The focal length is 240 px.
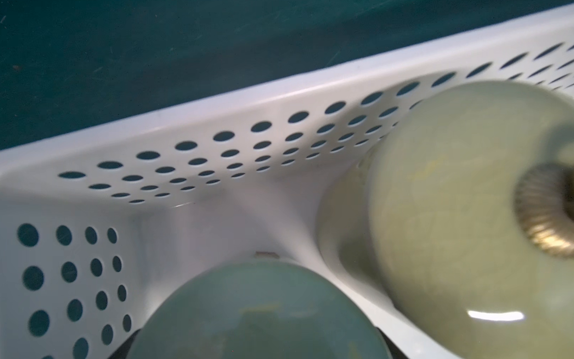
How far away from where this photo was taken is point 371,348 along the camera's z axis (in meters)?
0.061

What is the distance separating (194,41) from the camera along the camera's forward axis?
0.558 feet

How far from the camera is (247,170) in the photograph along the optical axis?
12.7 centimetres

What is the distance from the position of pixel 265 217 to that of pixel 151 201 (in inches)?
2.60

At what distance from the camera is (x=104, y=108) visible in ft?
0.510

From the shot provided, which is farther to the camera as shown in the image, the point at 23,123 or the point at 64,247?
the point at 23,123

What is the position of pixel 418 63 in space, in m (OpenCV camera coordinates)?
(0.046, -0.038, 0.092)

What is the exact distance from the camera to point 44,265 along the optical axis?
0.259 ft

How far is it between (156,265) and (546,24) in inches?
7.88

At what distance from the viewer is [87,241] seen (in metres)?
0.102

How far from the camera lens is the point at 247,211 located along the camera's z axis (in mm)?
145

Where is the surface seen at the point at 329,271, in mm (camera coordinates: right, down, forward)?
(25, 52, 143)

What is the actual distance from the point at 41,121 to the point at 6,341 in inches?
5.83

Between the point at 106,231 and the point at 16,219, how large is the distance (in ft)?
0.147

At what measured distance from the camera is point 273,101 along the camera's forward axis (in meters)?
0.086

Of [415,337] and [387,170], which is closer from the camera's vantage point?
[387,170]

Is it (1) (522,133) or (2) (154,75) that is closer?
(1) (522,133)
